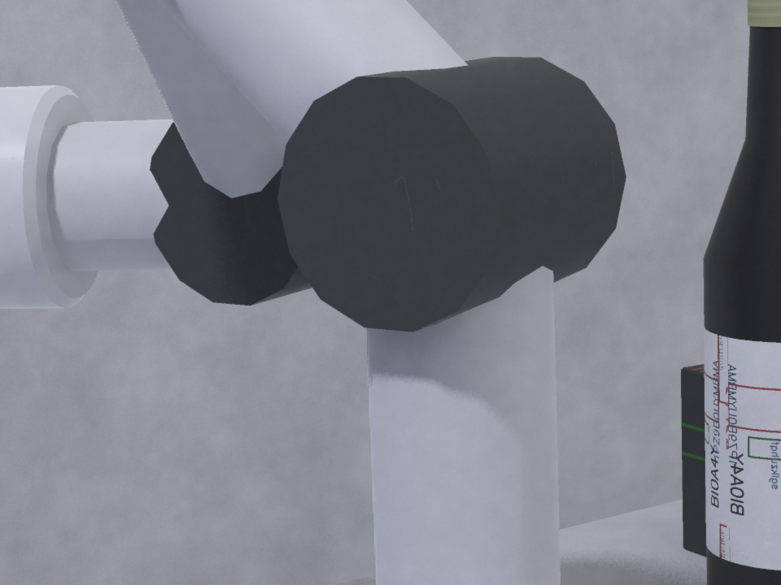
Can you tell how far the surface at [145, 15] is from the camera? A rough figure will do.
58 cm.

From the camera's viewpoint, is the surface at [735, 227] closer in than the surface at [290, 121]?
No.

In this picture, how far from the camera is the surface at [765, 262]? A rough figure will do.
68 cm.

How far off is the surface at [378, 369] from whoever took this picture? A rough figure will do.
52 cm.

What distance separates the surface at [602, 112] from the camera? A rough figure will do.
54 cm.

